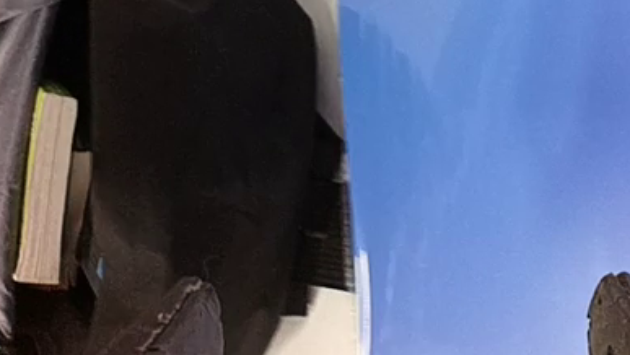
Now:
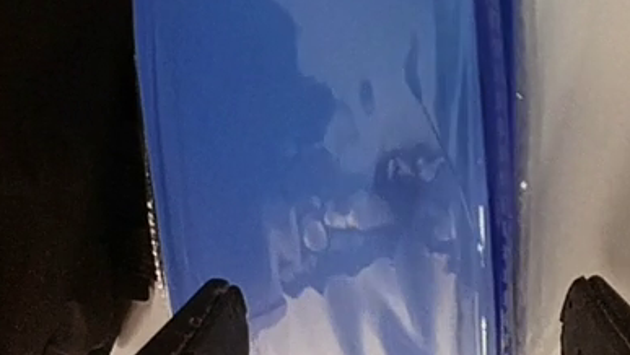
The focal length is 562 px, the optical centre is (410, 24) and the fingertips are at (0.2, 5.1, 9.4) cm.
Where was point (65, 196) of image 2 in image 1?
[272, 204]
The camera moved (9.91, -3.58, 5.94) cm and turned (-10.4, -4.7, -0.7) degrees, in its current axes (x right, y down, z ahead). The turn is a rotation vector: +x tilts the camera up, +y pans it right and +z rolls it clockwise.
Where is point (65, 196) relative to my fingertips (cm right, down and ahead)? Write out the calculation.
Match in image 1: (272, 204)
Lens distortion: too large to triangulate
Depth by eye ≈ 19.4 cm
Right of the camera ≈ -14.2 cm
Down from the camera ≈ 7.1 cm
Offset = (right, down, depth) - fingertips = (-14.2, 7.1, 19.4) - (0.2, 5.1, 9.4) = (-14.4, 2.0, 10.0) cm
Is that point where the fingertips would close? no
